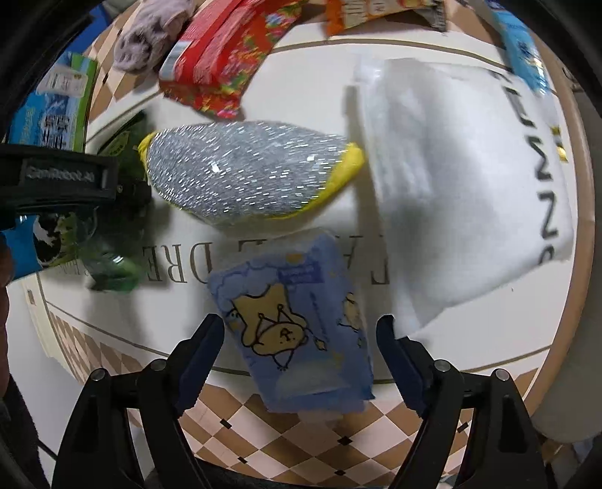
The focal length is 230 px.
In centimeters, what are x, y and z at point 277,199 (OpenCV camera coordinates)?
(-0.7, -2.1, 8.3)

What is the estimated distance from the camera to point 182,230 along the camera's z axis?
12.3 centimetres

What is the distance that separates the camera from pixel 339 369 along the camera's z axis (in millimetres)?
95

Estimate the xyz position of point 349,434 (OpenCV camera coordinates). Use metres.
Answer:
(0.041, 0.142, 0.138)

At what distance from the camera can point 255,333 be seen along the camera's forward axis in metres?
0.098

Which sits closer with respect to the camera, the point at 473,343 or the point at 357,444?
the point at 473,343

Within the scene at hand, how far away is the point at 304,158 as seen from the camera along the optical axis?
3.08 inches

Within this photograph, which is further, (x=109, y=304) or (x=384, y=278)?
(x=109, y=304)

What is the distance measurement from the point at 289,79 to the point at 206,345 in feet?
0.437

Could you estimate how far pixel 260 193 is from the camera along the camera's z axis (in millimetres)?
82

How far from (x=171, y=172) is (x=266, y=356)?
93mm

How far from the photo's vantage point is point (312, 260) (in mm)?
86

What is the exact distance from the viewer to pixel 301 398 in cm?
10.2

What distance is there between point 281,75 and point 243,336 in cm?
13.3

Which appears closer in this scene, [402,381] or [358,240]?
[402,381]

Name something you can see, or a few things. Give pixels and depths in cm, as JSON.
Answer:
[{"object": "yellow crowned bear", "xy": [297, 327], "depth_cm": 9.3}]

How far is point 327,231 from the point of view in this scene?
10.4 cm

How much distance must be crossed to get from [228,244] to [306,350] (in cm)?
6.8
